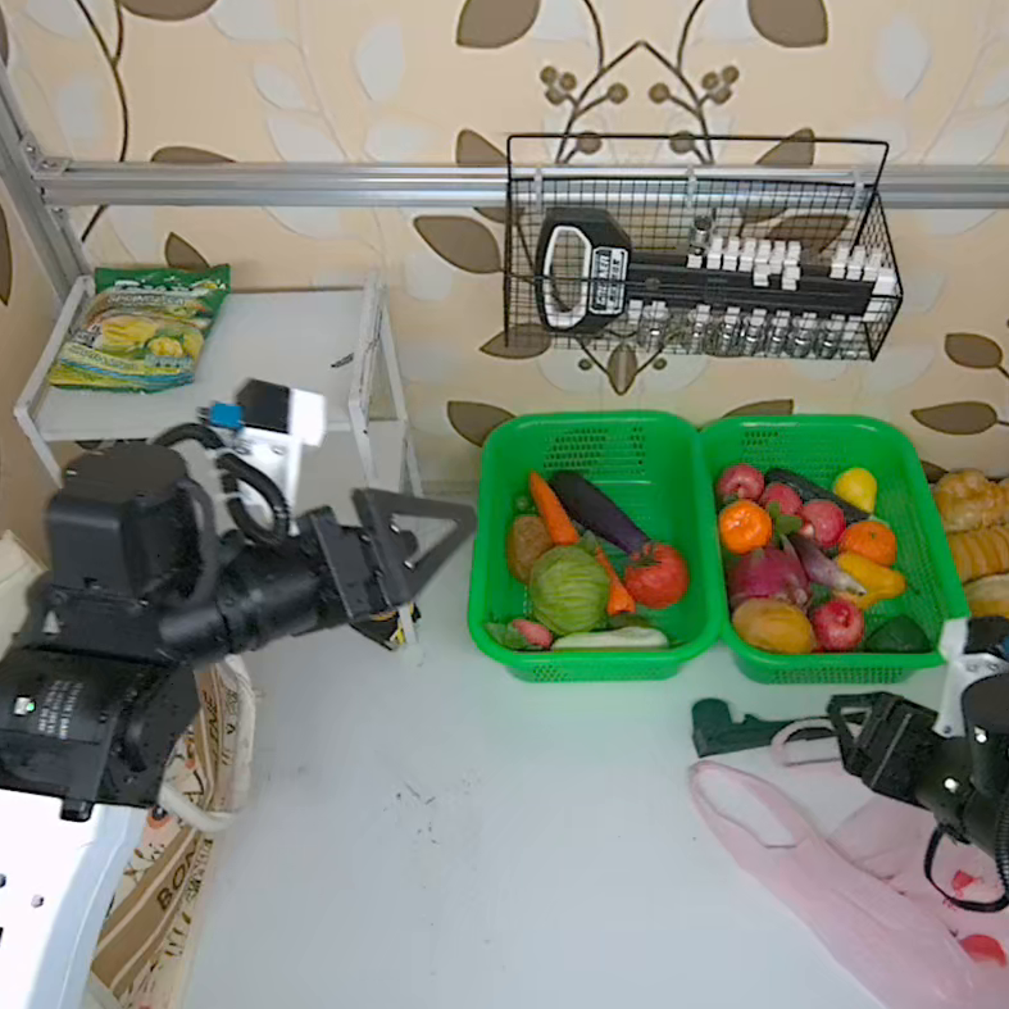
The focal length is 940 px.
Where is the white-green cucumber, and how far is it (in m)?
(626, 639), 1.037 m
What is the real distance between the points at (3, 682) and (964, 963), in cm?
77.1
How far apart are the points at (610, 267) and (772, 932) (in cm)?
62.3
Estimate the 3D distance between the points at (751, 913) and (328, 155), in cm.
83.3
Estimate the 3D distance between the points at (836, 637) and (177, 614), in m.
0.726
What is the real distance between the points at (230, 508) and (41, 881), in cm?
21.5
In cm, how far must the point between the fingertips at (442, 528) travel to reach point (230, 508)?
13.1
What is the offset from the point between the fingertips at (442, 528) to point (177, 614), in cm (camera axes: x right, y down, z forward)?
-12.0, 5.1, -11.7
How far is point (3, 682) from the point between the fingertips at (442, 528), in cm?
26.1
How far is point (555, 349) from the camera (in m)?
1.127
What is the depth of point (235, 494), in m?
0.525
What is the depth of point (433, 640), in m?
1.052
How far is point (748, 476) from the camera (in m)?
1.167
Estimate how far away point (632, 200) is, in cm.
93.4
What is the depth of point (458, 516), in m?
0.555
